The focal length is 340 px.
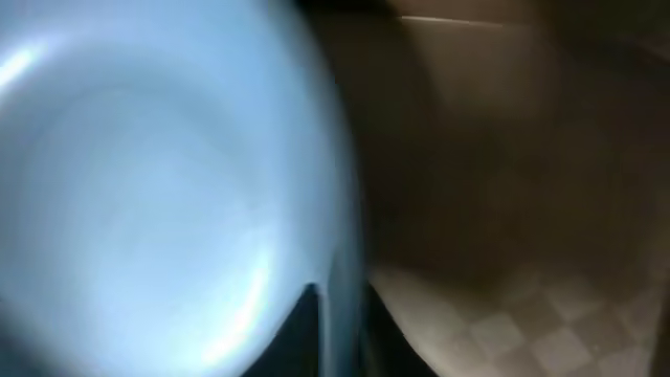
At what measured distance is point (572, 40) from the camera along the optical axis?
0.323 ft

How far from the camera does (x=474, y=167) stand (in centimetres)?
10.7

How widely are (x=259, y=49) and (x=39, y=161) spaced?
0.109m

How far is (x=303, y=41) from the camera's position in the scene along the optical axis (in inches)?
4.71

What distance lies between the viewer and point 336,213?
118 millimetres

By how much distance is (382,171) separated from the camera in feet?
0.375

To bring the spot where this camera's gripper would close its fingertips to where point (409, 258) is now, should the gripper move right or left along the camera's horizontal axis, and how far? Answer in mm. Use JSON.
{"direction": "right", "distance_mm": 26}

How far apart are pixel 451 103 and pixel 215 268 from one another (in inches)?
4.01

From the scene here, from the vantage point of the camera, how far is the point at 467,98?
107mm

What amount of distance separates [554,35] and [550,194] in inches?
1.86

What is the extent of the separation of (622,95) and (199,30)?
138 millimetres

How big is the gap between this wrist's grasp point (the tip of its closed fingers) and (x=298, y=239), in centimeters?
3.2

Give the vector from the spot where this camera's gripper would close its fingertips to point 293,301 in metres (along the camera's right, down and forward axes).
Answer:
(-0.013, 0.005, 0.025)

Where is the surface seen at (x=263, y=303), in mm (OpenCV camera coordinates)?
(-25, 42, 123)

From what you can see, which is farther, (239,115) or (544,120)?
(239,115)

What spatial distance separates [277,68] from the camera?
0.120 meters

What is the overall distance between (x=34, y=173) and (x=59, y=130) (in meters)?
0.023

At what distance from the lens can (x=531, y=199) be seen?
0.103 metres

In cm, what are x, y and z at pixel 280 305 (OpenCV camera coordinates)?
(-1.9, 4.2, 12.1)

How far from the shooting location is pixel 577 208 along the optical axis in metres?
0.100

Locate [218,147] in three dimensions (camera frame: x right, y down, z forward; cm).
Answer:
(-4.2, -1.5, 12.5)

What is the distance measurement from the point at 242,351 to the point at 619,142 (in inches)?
5.52

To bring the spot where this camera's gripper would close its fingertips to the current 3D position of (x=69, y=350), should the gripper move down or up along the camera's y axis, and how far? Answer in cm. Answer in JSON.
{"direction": "down", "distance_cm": 3.4}

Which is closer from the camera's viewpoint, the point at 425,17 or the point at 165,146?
the point at 425,17
